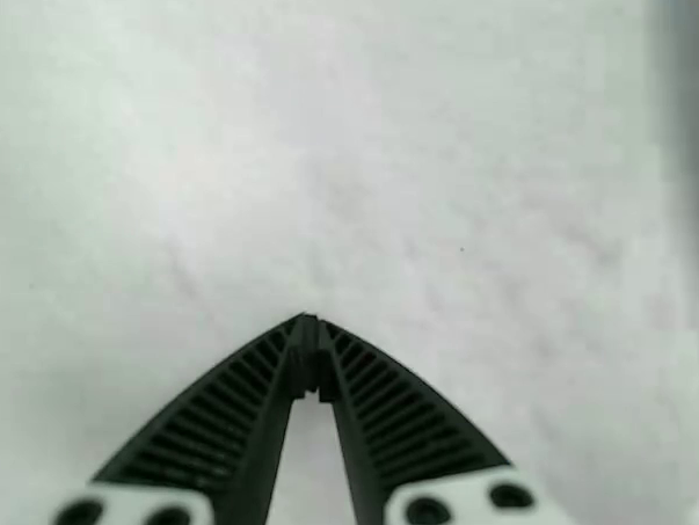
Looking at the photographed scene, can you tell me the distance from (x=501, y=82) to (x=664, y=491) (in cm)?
10.6

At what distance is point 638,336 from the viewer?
123 mm

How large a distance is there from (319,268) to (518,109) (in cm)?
5.7

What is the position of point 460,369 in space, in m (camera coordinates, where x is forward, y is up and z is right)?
(0.126, -0.025, 0.027)

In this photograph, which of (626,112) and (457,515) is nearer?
(457,515)

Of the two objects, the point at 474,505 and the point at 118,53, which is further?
the point at 118,53

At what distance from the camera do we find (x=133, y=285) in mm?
124

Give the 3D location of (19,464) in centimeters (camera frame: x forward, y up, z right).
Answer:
(13.1, -5.1, -8.3)

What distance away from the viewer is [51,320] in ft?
0.414

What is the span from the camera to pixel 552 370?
0.125m

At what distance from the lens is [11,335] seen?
0.417ft

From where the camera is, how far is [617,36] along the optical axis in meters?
0.111

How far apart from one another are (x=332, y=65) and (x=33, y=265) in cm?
8.4

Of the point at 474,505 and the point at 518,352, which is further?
the point at 518,352

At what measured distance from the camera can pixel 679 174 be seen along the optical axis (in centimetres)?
11.6

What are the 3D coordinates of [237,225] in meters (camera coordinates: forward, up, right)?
(0.121, 0.009, -0.026)

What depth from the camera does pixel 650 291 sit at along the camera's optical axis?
12.1cm

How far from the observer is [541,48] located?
112 mm

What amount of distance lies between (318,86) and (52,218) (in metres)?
0.069

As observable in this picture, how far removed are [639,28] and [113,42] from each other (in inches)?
4.45
